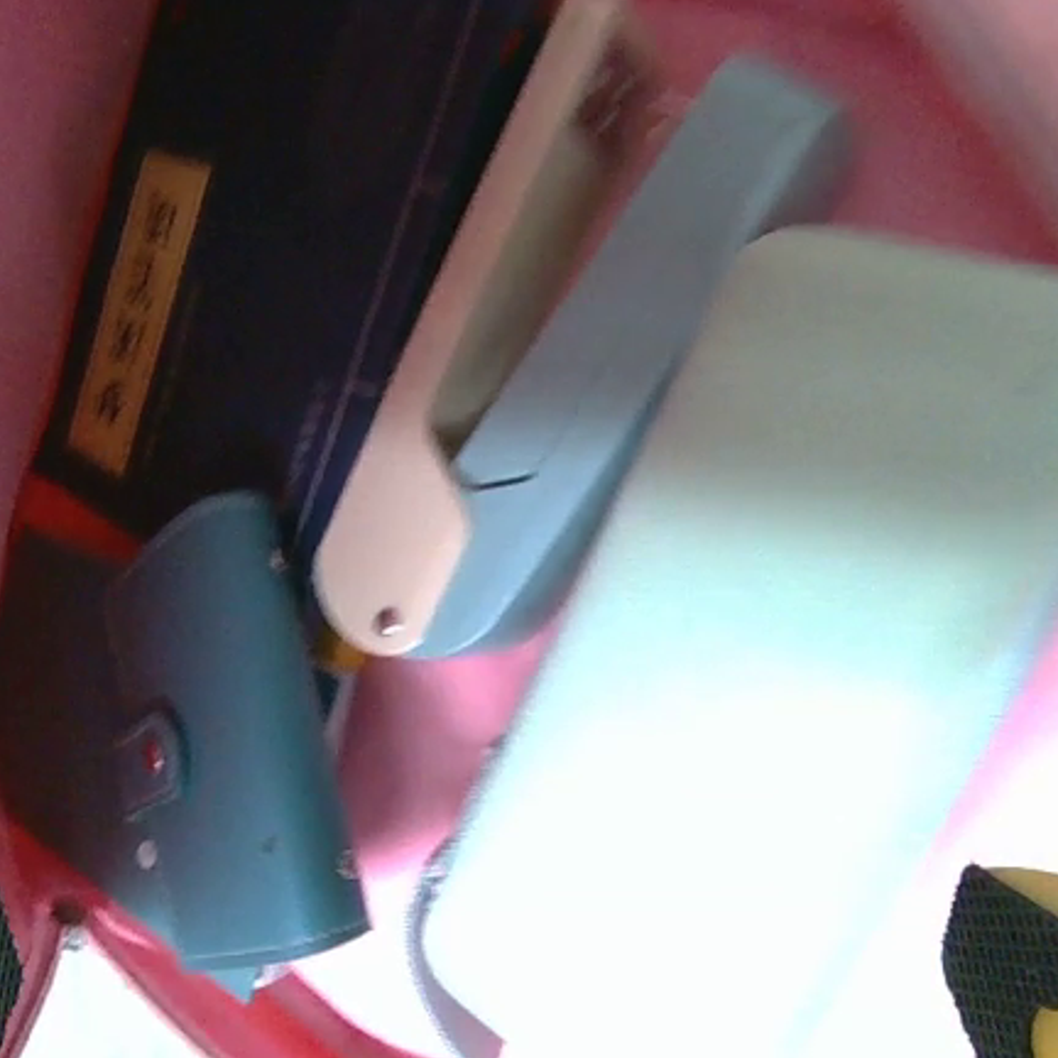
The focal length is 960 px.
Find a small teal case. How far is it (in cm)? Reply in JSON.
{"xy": [228, 757], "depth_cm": 22.4}
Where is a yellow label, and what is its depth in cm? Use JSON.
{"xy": [138, 300], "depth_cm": 27.9}
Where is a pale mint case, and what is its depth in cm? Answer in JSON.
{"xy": [831, 633], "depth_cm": 15.8}
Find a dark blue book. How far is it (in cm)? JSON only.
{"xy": [243, 265], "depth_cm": 25.6}
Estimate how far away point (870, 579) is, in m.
0.155
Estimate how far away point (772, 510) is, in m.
0.166
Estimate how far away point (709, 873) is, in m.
0.167
